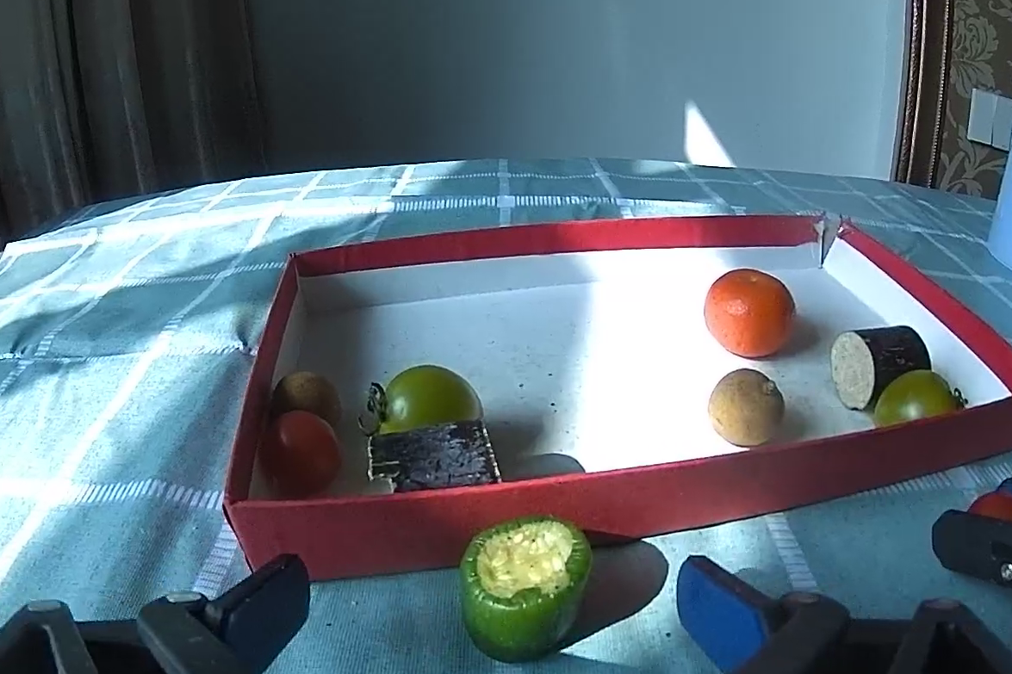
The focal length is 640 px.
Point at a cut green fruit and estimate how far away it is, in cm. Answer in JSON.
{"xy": [523, 574], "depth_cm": 15.3}
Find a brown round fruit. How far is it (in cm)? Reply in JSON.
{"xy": [748, 403], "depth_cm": 21.6}
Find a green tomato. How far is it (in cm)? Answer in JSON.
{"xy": [915, 395], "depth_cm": 20.6}
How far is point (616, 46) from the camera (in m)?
0.978
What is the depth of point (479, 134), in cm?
112.9
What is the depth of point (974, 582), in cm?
16.5
